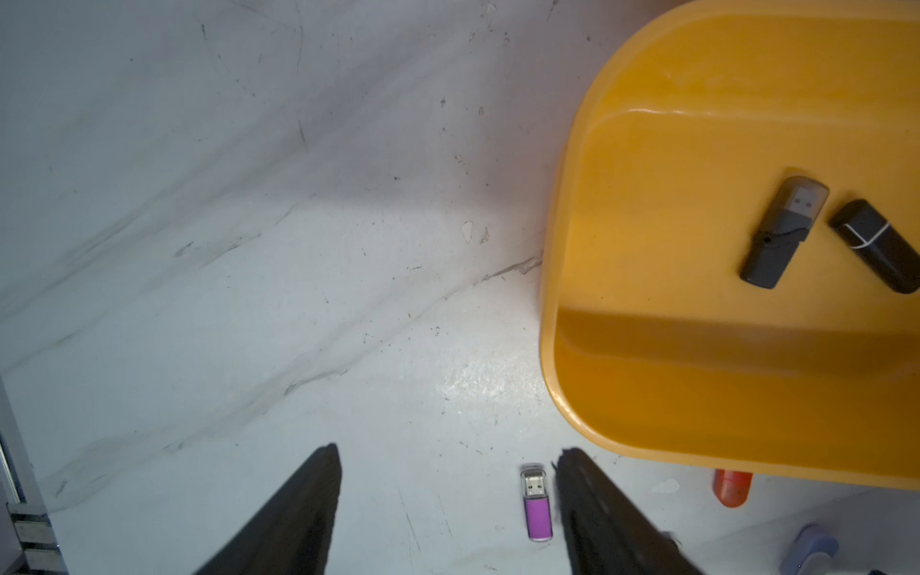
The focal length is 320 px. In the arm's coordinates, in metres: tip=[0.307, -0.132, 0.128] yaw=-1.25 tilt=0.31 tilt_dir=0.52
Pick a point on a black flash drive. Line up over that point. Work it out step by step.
Black flash drive: at (797, 206)
Where the gripper would land: (463, 337)
Offset right in the picture ~ 0.171 m
Offset up in the picture ~ 0.074 m
Picture right, in the arm's axes = (cos(yaw), sin(yaw)) = (cos(-1.25), sin(-1.25)) = (0.315, -0.949)
Picture up, in the arm's axes = (-sin(yaw), cos(yaw)) = (0.949, 0.315)
Move = offset right * picture right + offset up * picture up = 0.171 * (0.315, -0.949) + 0.074 * (0.949, 0.315) = (0.124, -0.139) m
New position = tip + move = (0.307, -0.132) + (0.124, -0.139) = (0.431, -0.271) m
Distance to move = sqrt(0.124**2 + (-0.139)**2) = 0.186 m
Lined up before moving (within 0.02 m)? 0.186 >= 0.02, so no
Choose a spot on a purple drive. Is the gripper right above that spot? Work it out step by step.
Purple drive: at (532, 476)
Where the gripper would land: (463, 337)
Offset right in the picture ~ 0.047 m
Offset up in the picture ~ -0.090 m
Picture right, in the arm's axes = (cos(yaw), sin(yaw)) = (cos(-1.25), sin(-1.25)) = (0.315, -0.949)
Picture up, in the arm's axes = (-sin(yaw), cos(yaw)) = (0.949, 0.315)
Move = offset right * picture right + offset up * picture up = 0.047 * (0.315, -0.949) + (-0.090) * (0.949, 0.315) = (-0.071, -0.073) m
New position = tip + move = (0.307, -0.132) + (-0.071, -0.073) = (0.236, -0.205) m
Distance to move = sqrt((-0.071)**2 + (-0.073)**2) = 0.102 m
Lined up (within 0.02 m)? 0.102 >= 0.02, so no
